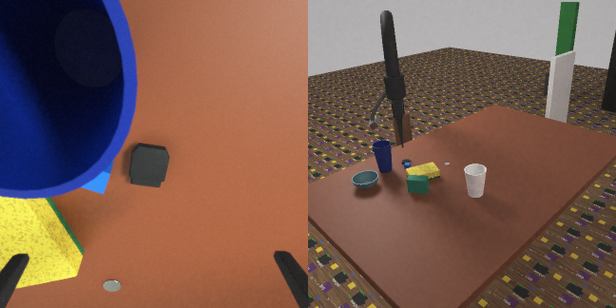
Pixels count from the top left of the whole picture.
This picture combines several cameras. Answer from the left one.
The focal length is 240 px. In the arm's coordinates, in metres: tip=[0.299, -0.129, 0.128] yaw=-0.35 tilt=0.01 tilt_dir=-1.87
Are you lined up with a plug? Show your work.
Plug: at (148, 164)
Going straight down, the gripper lands at: (151, 164)
Offset right in the image: about -0.003 m
Offset up in the image: about 0.000 m
Image right, in the arm's axes = (cos(yaw), sin(yaw)) = (cos(-0.35), sin(-0.35)) = (0.939, -0.343)
Image up, in the arm's axes = (-sin(yaw), cos(yaw)) = (0.343, 0.939)
Move = offset right * image right + offset up * image up = -0.003 * (0.939, -0.343) + 0.000 * (0.343, 0.939) = (-0.003, 0.001) m
Goal = tip + move = (0.299, -0.129) + (-0.003, 0.001) = (0.296, -0.128) m
Length of the move = sqrt((-0.003)^2 + 0.001^2) = 0.003 m
Lined up (within 0.02 m)? 0.003 < 0.02, so yes
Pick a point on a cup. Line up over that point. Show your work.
Cup: at (6, 78)
Going straight down, the gripper lands at: (151, 164)
Offset right in the image: about -0.061 m
Offset up in the image: about 0.066 m
Image right, in the arm's axes = (cos(yaw), sin(yaw)) = (cos(-0.35), sin(-0.35)) = (0.939, -0.343)
Image up, in the arm's axes = (-sin(yaw), cos(yaw)) = (0.343, 0.939)
Move = offset right * image right + offset up * image up = -0.061 * (0.939, -0.343) + 0.066 * (0.343, 0.939) = (-0.035, 0.083) m
Goal = tip + move = (0.299, -0.129) + (-0.035, 0.083) = (0.264, -0.046) m
Length of the move = sqrt((-0.035)^2 + 0.083^2) = 0.090 m
Already lined up (within 0.02 m)? 0.090 >= 0.02, so no
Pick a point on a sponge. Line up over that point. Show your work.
Sponge: at (12, 232)
Going straight down, the gripper lands at: (151, 164)
Offset right in the image: about -0.108 m
Offset up in the image: about -0.047 m
Image right, in the arm's axes = (cos(yaw), sin(yaw)) = (cos(-0.35), sin(-0.35)) = (0.939, -0.343)
Image up, in the arm's axes = (-sin(yaw), cos(yaw)) = (0.343, 0.939)
Move = offset right * image right + offset up * image up = -0.108 * (0.939, -0.343) + (-0.047) * (0.343, 0.939) = (-0.118, -0.007) m
Goal = tip + move = (0.299, -0.129) + (-0.118, -0.007) = (0.181, -0.136) m
Length of the move = sqrt((-0.118)^2 + (-0.007)^2) = 0.118 m
Already lined up (within 0.02 m)? 0.118 >= 0.02, so no
